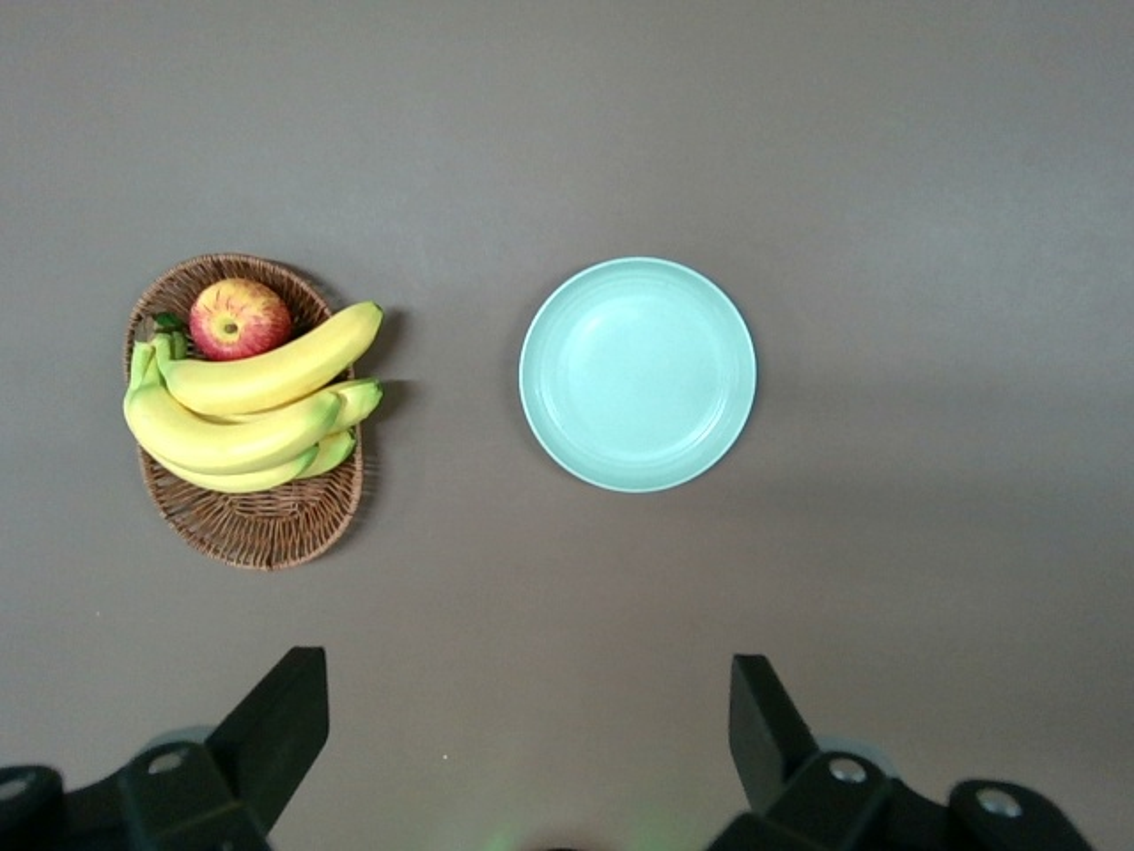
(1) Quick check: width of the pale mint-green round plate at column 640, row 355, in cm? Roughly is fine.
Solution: Close to 20 cm.
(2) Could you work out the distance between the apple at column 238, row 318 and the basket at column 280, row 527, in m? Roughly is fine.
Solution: ~0.20 m
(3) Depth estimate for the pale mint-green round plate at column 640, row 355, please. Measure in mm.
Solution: Looks like 596 mm.
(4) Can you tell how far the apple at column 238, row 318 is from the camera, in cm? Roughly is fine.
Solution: 54 cm.
